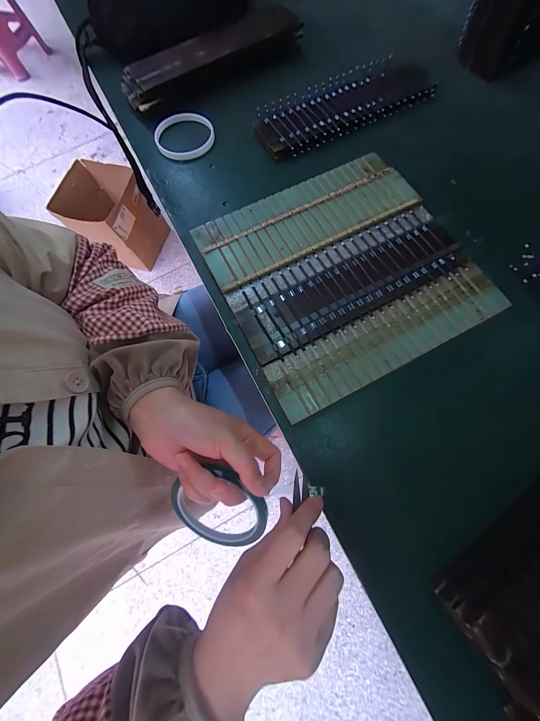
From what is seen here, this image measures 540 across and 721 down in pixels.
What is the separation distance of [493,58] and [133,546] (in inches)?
35.12

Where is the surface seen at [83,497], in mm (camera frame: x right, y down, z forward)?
(-136, 100, 180)

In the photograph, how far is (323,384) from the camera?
0.818ft

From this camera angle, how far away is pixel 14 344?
0.551 feet

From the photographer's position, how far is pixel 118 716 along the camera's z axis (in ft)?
0.558

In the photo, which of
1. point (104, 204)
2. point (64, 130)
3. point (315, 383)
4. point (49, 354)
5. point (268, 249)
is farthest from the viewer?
point (64, 130)

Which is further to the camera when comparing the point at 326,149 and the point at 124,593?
the point at 124,593

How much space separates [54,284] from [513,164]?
58.7 centimetres

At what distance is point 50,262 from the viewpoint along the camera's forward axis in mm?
233

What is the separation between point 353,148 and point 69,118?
6.011ft

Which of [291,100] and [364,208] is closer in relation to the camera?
[364,208]

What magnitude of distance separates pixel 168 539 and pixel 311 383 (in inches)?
38.28

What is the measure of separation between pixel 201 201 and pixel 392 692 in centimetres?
132.9

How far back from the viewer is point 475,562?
203mm

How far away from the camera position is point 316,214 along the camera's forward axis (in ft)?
0.989

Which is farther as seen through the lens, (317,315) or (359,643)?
(359,643)

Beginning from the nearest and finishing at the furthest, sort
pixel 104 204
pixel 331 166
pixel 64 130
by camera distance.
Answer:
pixel 331 166 < pixel 104 204 < pixel 64 130

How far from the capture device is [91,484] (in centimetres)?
18.9

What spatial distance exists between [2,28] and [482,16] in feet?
7.504

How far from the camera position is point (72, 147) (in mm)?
1306

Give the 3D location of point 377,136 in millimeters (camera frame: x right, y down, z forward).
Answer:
(146, -304, 337)

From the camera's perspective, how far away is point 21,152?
4.245 feet

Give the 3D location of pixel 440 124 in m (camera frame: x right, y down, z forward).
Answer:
(0.238, -0.330, 0.347)
